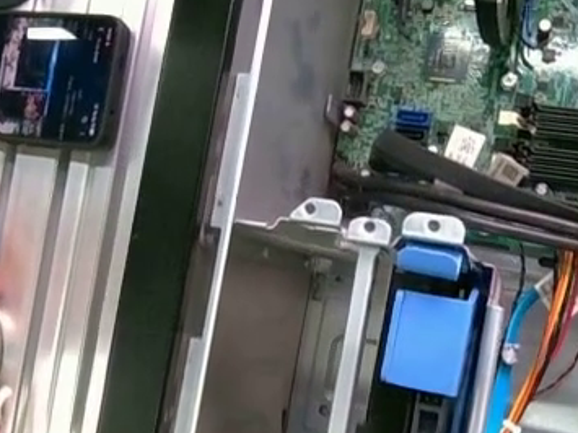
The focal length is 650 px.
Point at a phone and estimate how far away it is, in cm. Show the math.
Pixel: (10, 78)
Endpoints: (5, 136), (18, 11)
Span in the image = sqrt((18 - 5)**2 + (136 - 11)**2) = 126 px
Real span ~ 7.7 cm
Depth = focal length * real span / span in the image = 650 * 7.7 / 126 = 39.7 cm
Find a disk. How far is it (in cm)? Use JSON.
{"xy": [432, 357], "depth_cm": 17.6}
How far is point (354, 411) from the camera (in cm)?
18.6
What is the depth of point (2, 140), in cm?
39.4
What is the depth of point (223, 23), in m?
0.178
